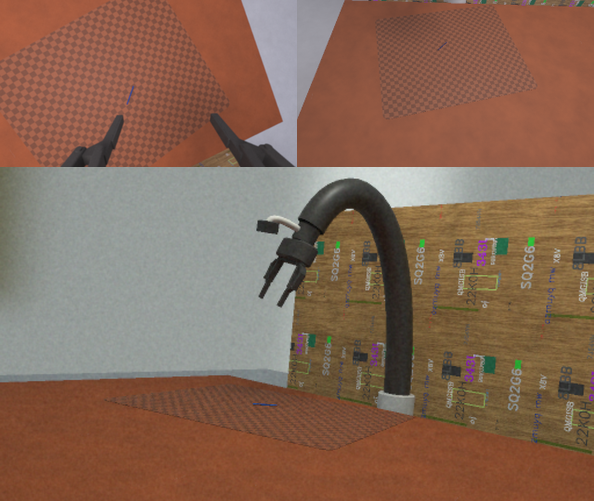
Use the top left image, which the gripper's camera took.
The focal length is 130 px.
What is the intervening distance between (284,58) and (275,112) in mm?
1096

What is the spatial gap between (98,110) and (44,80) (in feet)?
0.479

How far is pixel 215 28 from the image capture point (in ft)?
1.228

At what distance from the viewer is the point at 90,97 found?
1.103 feet

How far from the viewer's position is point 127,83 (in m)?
0.346

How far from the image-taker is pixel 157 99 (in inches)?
13.90

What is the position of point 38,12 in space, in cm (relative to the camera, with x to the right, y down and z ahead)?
(-26.5, -17.1, 32.9)

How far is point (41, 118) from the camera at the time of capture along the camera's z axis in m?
0.324

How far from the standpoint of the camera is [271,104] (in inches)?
15.29

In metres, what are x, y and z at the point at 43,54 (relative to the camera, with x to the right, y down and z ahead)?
(-0.253, -0.070, 0.327)

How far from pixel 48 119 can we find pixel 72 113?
56mm

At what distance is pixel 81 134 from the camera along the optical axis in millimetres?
333

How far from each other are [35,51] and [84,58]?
11.2cm

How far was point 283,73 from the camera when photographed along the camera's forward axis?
1.089m

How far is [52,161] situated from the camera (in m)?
0.325

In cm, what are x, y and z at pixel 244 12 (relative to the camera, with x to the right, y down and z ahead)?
(28.6, -21.3, 38.4)

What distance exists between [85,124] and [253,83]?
0.485 metres
